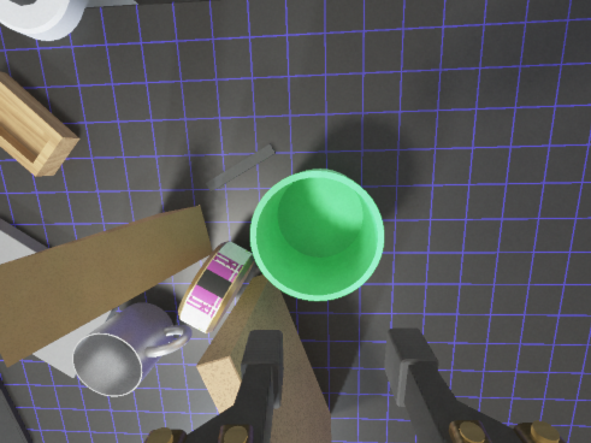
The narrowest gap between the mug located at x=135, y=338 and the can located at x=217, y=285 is 2.6 centimeters.
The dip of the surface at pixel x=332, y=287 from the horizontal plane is 89°.
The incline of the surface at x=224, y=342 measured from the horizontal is 90°.
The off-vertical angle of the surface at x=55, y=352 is 90°.
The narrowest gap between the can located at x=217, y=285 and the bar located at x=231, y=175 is 5.6 centimeters.
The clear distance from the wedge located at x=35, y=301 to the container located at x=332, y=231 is 7.5 centimeters.
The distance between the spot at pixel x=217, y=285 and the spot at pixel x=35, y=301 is 11.4 centimeters.
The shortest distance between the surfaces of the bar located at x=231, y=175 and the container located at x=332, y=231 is 2.9 centimeters.
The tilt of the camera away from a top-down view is 13°.
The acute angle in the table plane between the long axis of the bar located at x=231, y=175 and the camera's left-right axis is 30°.
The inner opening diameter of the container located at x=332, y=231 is 8.9 centimeters.
